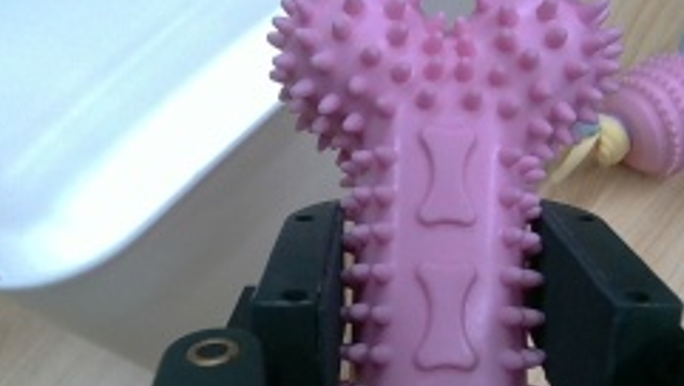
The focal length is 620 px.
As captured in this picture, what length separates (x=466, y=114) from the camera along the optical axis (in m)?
0.088

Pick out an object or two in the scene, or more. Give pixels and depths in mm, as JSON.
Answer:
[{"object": "pink spiky bone toy", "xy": [444, 174], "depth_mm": 85}]

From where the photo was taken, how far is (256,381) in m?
0.064

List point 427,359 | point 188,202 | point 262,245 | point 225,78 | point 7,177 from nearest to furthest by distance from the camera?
point 427,359
point 188,202
point 262,245
point 7,177
point 225,78

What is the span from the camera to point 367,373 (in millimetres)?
79

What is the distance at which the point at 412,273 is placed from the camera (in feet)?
0.268

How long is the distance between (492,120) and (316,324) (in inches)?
1.53

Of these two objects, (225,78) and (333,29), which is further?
(225,78)

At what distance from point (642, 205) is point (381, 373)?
0.267 meters

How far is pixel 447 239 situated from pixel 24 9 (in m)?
0.273

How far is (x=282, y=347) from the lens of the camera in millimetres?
72

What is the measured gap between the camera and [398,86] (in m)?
0.088

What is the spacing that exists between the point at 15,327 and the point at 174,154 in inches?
4.28

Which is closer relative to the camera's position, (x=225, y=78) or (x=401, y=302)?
(x=401, y=302)

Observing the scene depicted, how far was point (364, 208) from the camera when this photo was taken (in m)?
0.087

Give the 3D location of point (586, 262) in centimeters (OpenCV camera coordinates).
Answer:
(3.2, 0.9, 7.8)

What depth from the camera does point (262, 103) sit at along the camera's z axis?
333mm

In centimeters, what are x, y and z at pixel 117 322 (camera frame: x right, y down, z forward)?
(-5.9, 3.4, 16.6)
